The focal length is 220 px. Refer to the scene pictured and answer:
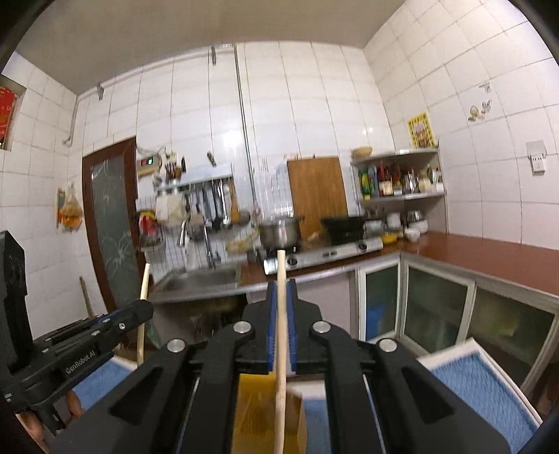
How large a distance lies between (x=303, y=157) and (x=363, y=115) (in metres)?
0.76

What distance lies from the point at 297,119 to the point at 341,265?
1185mm

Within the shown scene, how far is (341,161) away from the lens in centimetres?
165.2

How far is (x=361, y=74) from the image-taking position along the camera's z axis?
163.1 centimetres

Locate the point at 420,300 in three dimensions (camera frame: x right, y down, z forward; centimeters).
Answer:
(81.2, 40.9, 100.8)

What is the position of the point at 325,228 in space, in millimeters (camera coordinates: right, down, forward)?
(291, -8, 1363)

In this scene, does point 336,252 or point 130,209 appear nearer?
point 336,252

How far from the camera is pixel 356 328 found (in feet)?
3.84

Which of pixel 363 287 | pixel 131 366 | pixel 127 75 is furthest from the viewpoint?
pixel 127 75

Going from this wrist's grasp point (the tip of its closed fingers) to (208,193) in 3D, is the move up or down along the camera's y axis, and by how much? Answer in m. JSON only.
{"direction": "up", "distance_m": 0.293}

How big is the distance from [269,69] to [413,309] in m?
2.12

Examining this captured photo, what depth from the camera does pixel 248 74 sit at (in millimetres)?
1469

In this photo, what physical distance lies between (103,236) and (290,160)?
5.680 feet

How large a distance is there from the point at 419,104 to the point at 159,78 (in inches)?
87.72

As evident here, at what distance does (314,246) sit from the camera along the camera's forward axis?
1256 mm

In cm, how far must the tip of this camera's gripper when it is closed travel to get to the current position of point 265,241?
112.6

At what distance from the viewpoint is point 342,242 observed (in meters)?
1.22

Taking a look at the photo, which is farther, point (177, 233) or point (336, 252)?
point (177, 233)

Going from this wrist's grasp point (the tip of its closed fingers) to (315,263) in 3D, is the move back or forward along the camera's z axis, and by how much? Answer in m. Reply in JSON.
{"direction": "forward", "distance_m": 0.994}

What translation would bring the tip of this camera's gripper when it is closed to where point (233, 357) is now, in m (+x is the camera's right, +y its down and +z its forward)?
(-0.017, 0.007, -0.067)

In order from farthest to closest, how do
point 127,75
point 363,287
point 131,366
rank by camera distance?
point 127,75, point 363,287, point 131,366

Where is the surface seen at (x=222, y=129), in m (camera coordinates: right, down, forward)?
(-0.443, -0.762, 1.481)

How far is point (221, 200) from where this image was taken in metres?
1.45

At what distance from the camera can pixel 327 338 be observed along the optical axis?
7.1 centimetres

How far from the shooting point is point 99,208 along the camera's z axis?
1.39 meters

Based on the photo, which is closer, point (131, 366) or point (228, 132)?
point (131, 366)

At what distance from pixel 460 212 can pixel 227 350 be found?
1.69m
